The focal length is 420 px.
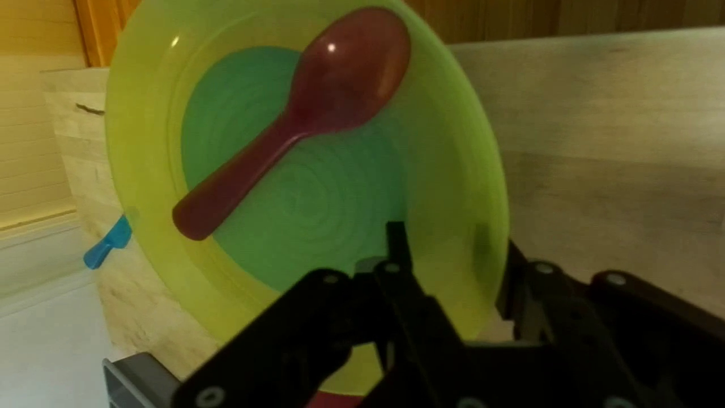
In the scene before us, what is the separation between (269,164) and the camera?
0.19 metres

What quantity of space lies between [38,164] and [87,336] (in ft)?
4.00

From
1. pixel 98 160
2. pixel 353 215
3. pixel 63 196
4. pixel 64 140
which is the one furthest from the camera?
pixel 63 196

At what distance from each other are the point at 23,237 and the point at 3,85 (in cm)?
117.8

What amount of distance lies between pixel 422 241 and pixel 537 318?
0.07m

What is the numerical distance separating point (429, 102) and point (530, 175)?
0.05m

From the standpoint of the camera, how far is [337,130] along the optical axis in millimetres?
174

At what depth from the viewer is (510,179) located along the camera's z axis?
16.9 cm

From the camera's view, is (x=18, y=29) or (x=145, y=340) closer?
(x=145, y=340)

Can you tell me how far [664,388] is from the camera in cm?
10.5

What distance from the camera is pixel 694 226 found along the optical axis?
0.14 meters

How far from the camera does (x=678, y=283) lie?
0.14m

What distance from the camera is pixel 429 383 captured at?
0.07 m

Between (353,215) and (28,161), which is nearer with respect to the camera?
(353,215)

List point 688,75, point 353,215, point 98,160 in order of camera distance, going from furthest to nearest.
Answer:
point 98,160, point 353,215, point 688,75

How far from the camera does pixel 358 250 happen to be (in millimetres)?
195

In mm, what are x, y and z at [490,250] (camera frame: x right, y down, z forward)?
(46, 16, 151)

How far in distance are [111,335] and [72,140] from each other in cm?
26.9

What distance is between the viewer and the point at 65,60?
93.89 inches

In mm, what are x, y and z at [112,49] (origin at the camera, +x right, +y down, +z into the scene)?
(-1360, -836, 2234)

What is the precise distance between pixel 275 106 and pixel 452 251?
103mm

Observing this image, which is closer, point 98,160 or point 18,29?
point 98,160

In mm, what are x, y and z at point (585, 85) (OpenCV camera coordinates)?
(75, -41, 142)
